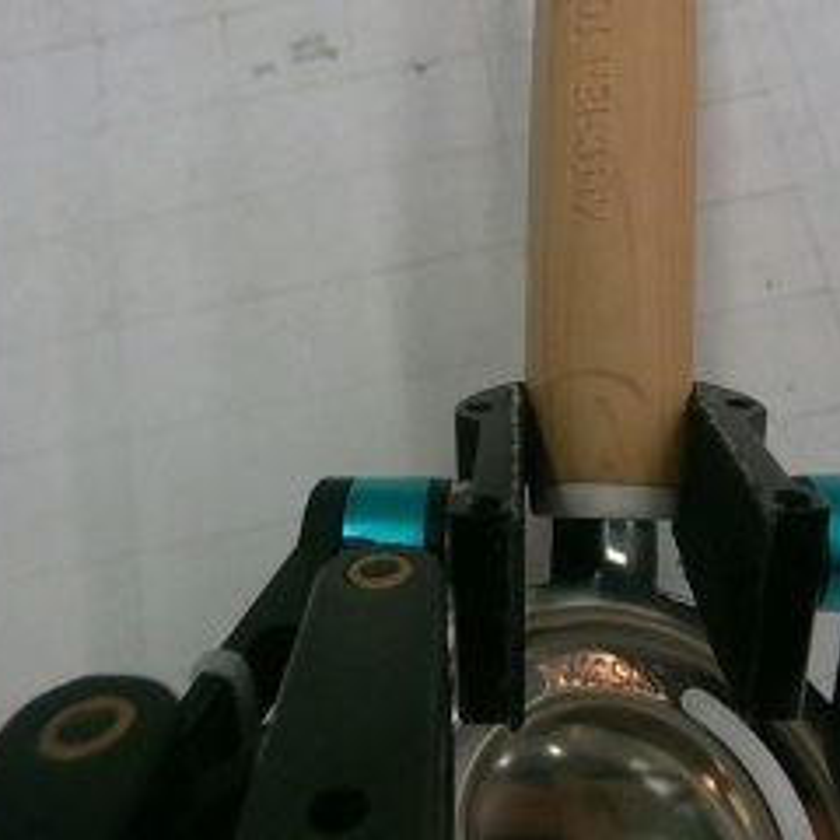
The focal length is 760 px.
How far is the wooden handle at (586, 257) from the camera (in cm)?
9.4
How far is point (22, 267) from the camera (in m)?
0.133
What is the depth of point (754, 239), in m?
0.128
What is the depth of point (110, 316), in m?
0.130
